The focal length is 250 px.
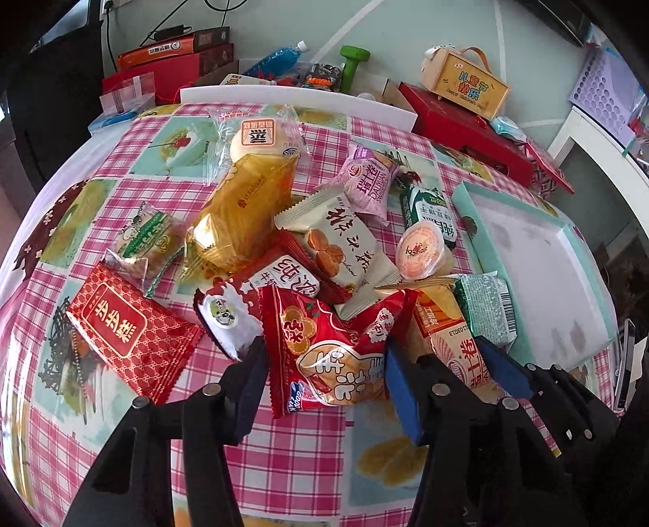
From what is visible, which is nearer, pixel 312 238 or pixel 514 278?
pixel 312 238

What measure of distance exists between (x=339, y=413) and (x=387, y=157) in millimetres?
225

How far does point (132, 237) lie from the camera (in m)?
0.14

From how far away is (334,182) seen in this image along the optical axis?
0.19 metres

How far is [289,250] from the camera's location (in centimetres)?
15.3

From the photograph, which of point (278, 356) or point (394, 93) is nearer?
point (278, 356)

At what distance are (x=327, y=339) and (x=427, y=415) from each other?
5.4cm

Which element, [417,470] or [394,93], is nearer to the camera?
[417,470]

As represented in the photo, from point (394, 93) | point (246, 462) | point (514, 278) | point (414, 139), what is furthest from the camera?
point (394, 93)

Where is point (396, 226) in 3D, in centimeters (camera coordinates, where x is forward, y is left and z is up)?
(22.1, -6.8, 4.9)

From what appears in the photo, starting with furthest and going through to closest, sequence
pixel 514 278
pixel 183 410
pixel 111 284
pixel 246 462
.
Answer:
pixel 514 278 → pixel 111 284 → pixel 246 462 → pixel 183 410

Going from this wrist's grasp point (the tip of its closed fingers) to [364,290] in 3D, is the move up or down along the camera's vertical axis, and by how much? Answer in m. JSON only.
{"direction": "up", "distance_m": 0.027}

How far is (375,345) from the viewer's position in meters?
0.11

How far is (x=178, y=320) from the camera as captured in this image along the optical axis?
13.5cm

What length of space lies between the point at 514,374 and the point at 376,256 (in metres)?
0.12

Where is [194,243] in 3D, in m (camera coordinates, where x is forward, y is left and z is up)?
(0.137, 0.079, 0.022)

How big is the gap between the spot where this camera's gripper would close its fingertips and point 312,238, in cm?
6.6

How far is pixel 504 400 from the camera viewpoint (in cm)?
6.3

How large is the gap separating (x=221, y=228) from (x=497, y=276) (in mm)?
224

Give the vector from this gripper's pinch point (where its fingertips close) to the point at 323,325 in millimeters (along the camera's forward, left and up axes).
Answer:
(-22, 0, 14)

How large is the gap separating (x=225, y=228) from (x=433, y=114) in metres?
0.44

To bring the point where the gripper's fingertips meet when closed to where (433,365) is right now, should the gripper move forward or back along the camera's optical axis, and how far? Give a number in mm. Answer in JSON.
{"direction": "back", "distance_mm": 39}

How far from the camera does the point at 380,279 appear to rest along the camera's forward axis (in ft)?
0.58

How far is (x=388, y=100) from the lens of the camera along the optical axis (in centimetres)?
47.9

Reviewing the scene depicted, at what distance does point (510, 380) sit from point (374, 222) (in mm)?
167

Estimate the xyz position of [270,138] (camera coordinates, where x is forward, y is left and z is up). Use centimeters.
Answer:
(19.4, 4.7, 12.6)

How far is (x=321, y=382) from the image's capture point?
4.17 inches
